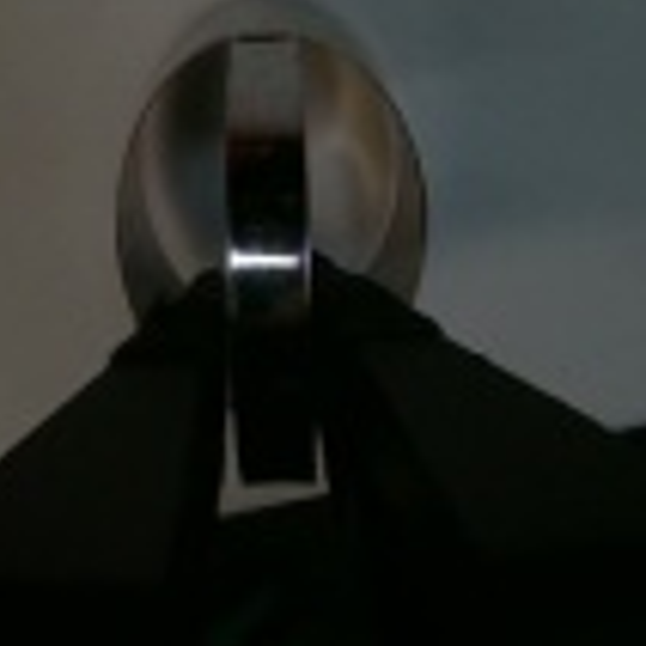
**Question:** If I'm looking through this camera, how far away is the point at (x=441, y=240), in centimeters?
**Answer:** I'd estimate 22.7 centimeters.

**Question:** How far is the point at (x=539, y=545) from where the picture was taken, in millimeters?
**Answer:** Somewhere near 80 millimeters.

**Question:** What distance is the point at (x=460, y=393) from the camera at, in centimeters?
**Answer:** I'd estimate 10.3 centimeters.

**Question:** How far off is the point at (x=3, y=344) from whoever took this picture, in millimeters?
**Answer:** About 230 millimeters.

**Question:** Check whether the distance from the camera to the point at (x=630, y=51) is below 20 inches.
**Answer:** yes

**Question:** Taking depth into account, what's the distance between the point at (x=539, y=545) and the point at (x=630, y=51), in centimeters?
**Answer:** I'd say 15.6 centimeters.

